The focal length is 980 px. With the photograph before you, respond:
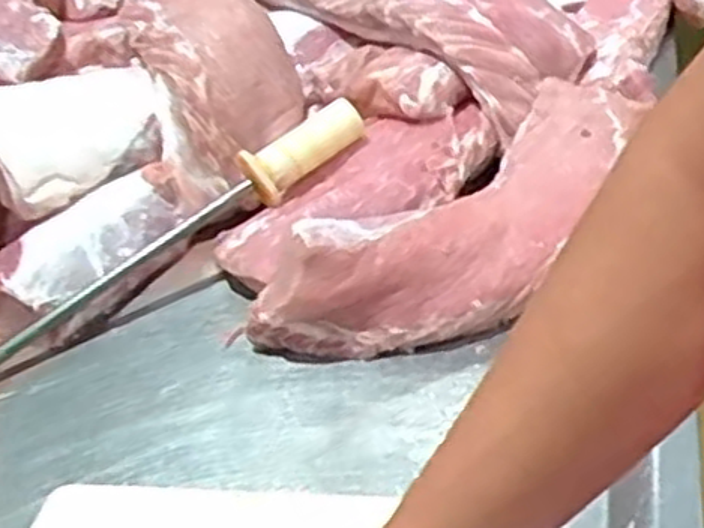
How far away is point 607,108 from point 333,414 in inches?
13.68

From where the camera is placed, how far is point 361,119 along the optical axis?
31.93 inches

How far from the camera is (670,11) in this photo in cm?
96.9

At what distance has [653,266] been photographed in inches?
12.67

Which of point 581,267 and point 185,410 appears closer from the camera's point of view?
point 581,267

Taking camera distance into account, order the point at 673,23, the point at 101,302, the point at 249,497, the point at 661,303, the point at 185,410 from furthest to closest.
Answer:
the point at 673,23
the point at 101,302
the point at 185,410
the point at 249,497
the point at 661,303

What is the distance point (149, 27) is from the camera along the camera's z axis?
34.51 inches

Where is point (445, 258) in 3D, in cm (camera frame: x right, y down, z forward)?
(6.5, -0.4, 68.0)

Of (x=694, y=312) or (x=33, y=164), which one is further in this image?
(x=33, y=164)

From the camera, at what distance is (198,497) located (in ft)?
1.930

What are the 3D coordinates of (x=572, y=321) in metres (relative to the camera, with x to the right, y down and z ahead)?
(0.075, 0.020, 0.329)

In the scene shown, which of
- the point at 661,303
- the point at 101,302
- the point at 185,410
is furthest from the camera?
the point at 101,302

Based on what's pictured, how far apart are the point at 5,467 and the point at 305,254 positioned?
9.67 inches

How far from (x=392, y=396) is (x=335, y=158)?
0.230 m

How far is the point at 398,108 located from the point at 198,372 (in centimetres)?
28.4

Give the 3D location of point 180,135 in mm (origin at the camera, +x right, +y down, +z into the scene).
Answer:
(-144, -108, 824)

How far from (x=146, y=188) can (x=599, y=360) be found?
1.842ft

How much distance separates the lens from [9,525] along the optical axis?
2.039 ft

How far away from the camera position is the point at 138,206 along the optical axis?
2.655 ft

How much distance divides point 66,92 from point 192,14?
0.426ft

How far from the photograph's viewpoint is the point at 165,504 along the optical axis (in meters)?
0.586

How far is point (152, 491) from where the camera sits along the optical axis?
0.587 meters
